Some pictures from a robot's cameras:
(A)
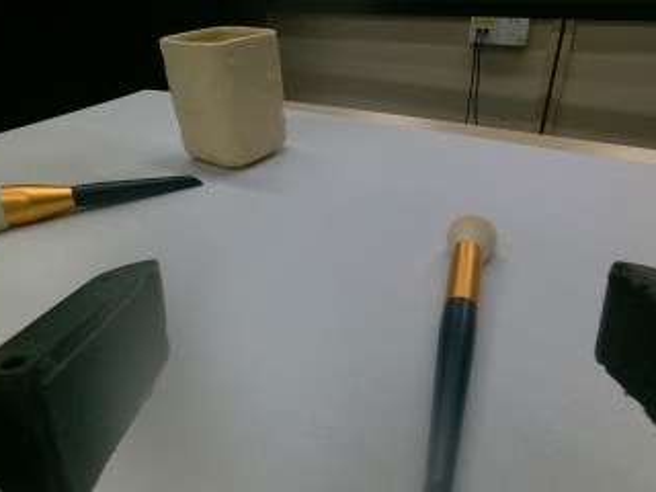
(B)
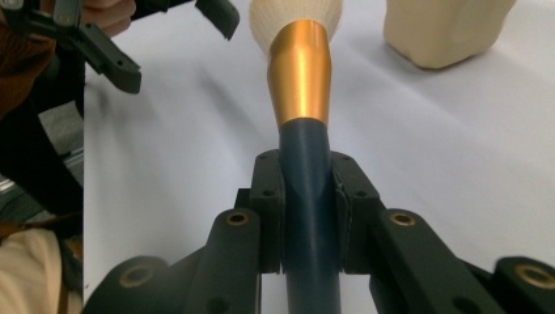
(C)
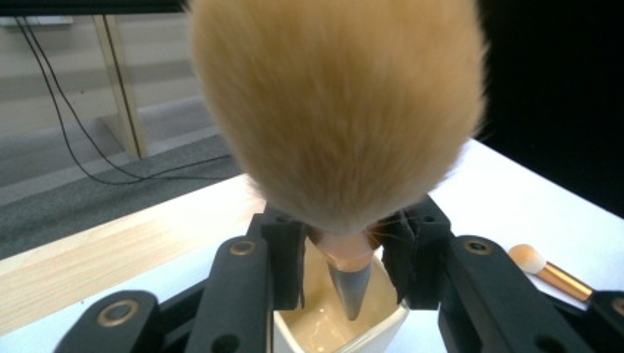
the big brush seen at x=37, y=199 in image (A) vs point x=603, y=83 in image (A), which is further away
Point x=603, y=83 in image (A)

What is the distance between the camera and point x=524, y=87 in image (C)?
0.967m

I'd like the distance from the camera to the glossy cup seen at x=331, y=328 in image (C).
0.271m

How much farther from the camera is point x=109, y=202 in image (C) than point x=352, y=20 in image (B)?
0.864m

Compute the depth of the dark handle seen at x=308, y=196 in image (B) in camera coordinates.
0.083m

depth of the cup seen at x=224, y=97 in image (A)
0.369m

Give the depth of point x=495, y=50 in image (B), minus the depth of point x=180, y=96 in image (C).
-1.120m

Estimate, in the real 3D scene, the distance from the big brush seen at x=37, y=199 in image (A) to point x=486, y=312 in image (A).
0.324m

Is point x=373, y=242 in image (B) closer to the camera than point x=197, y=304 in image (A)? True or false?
True

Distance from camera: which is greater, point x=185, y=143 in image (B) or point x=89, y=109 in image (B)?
Point x=89, y=109 in image (B)

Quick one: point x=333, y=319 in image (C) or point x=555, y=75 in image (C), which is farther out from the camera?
Point x=555, y=75 in image (C)

